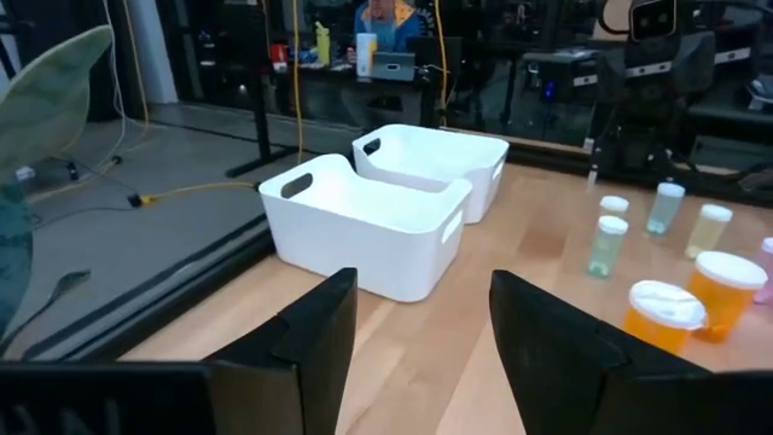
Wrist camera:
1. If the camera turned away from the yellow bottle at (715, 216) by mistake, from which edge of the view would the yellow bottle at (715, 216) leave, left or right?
right
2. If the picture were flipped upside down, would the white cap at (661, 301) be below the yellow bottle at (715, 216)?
no
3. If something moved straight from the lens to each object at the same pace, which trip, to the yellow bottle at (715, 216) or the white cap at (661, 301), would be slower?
the yellow bottle
